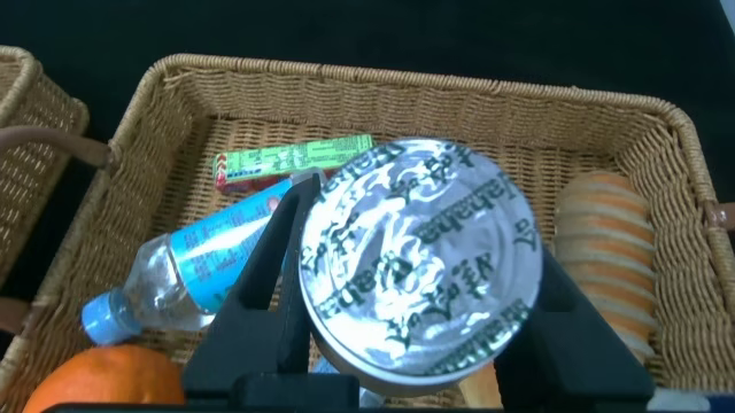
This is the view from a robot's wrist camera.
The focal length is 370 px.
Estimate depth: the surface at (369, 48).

About 14.6in.

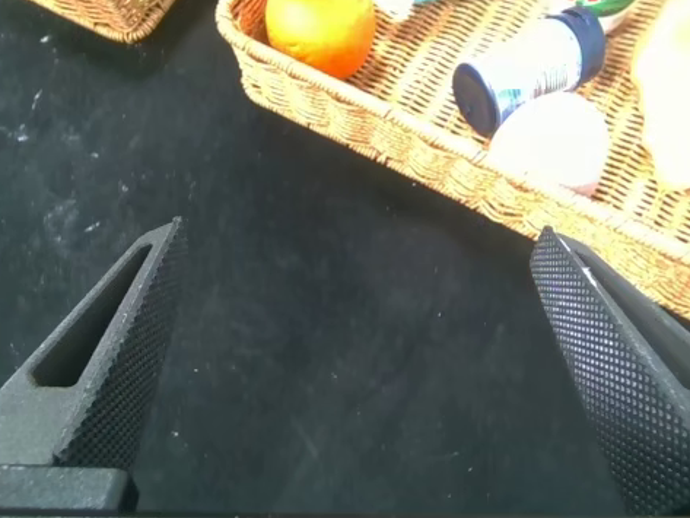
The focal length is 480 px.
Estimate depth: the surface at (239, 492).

About 11.0in.

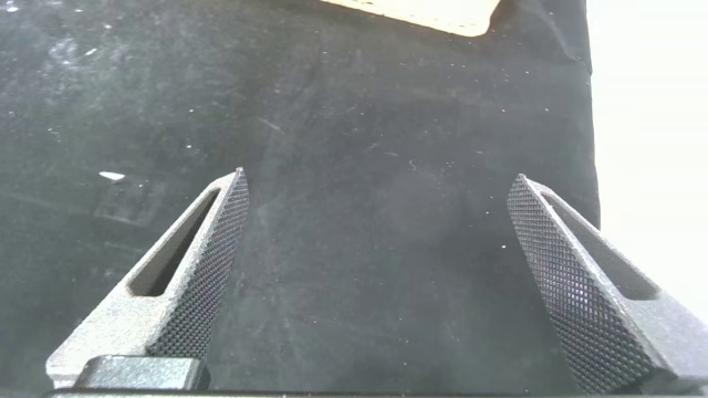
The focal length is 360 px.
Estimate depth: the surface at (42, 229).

About 12.4in.

